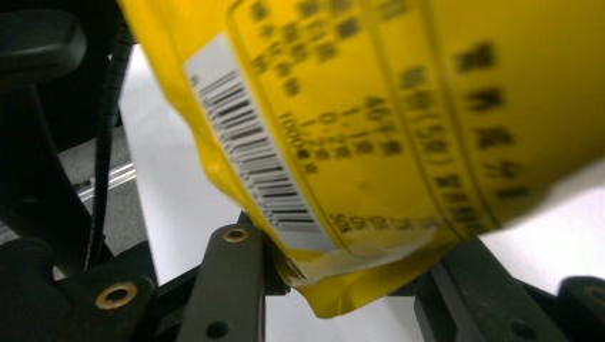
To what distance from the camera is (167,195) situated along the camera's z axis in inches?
7.90

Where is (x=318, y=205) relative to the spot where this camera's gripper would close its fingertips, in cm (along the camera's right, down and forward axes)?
(-0.6, 0.0, -5.9)

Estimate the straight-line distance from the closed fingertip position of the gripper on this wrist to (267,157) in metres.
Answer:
0.062

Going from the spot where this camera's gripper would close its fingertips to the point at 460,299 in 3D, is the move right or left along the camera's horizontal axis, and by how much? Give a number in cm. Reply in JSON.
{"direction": "right", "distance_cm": 1.9}

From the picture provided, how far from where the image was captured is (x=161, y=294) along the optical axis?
0.064 metres

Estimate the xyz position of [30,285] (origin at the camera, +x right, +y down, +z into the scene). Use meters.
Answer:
(-0.185, 0.079, 0.211)

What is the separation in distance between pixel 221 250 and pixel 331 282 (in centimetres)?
2.7

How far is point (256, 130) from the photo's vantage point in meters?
0.051

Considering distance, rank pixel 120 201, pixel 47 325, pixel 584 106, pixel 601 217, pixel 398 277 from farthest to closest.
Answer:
pixel 120 201
pixel 47 325
pixel 601 217
pixel 398 277
pixel 584 106

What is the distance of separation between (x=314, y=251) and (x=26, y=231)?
34.5 cm

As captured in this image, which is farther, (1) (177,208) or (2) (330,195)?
(1) (177,208)

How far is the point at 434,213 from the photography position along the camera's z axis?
0.045 meters

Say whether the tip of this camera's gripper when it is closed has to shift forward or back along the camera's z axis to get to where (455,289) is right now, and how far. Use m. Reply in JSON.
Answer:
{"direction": "back", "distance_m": 0.055}

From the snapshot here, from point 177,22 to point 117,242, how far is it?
1.080m

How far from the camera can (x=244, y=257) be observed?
0.067m

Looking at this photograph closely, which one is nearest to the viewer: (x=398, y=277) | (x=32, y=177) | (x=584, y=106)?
(x=584, y=106)

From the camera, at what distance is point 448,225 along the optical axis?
0.045 metres

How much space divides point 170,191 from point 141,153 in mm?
50

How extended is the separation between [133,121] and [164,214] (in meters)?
0.107

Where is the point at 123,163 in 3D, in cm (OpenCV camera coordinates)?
(-64.0, -2.7, 110.7)

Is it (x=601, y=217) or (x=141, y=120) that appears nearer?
(x=601, y=217)

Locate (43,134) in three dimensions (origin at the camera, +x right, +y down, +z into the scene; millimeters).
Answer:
(-208, -29, 248)

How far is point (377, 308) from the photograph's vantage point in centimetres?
14.2

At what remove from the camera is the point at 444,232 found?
47 millimetres

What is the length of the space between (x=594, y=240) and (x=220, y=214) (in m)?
0.192

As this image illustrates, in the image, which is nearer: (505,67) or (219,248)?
(505,67)

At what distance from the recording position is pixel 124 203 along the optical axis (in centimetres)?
103.3
